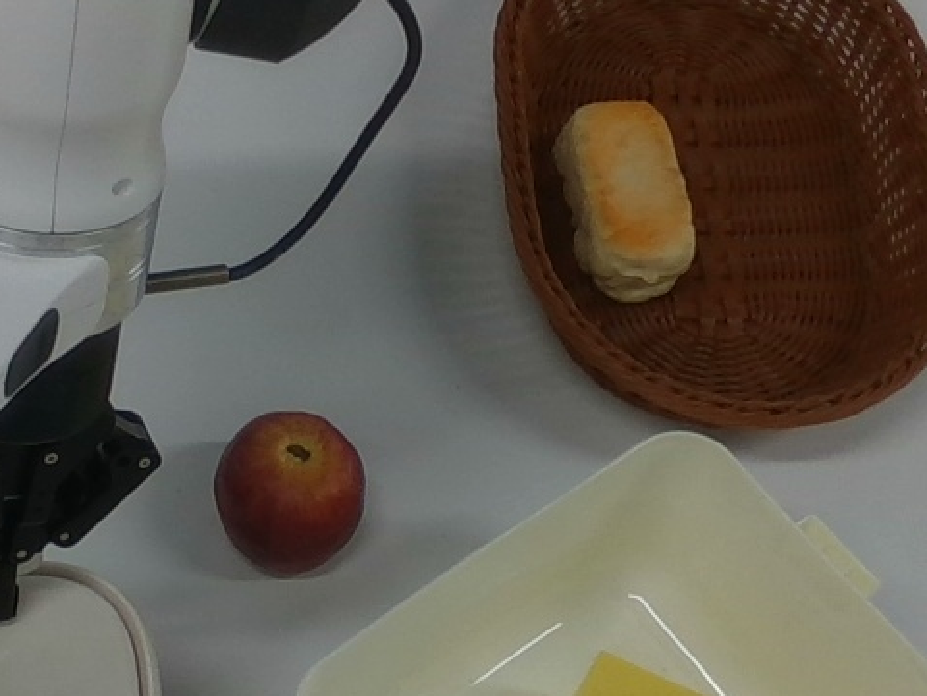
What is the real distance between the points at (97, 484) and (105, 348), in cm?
9.7
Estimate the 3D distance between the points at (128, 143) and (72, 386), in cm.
10.3
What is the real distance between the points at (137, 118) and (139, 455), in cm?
18.4
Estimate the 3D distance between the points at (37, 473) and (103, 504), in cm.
4.6
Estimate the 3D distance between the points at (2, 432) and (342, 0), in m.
0.195
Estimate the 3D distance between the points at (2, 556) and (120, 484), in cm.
6.0
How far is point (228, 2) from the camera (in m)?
0.598
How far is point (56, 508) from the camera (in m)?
0.712
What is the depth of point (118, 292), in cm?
58.5
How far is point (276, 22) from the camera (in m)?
0.605
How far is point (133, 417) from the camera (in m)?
0.703
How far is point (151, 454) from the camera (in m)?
0.691
